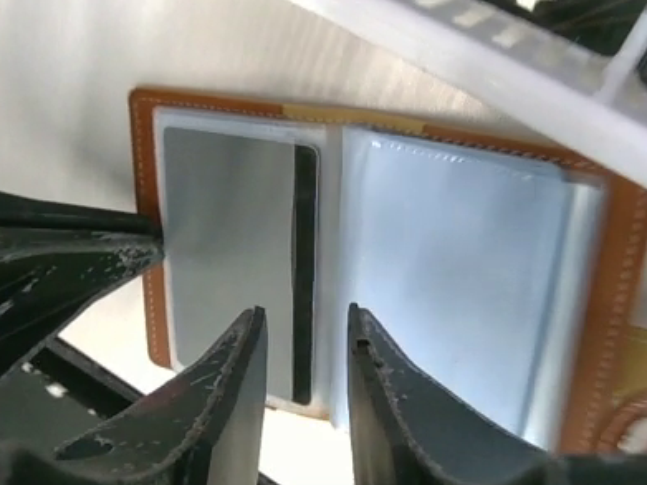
The camera sees the spot at pixel (614, 4) at a depth of 14.2 cm.
Looking at the spot at pixel (30, 260) and the spot at pixel (619, 108), the one further back is the spot at pixel (30, 260).
The image puts the spot at pixel (531, 98) at a depth of 12.3 cm.
The estimated depth of the spot at pixel (540, 187) from the camera is 15.3 cm.
The distance separating the spot at pixel (487, 234) and the spot at pixel (531, 98) is roughly 4.7 cm.
The distance from the camera to the spot at pixel (414, 356) is 18.4 cm.
The depth at the spot at pixel (487, 234) is 16.3 cm.
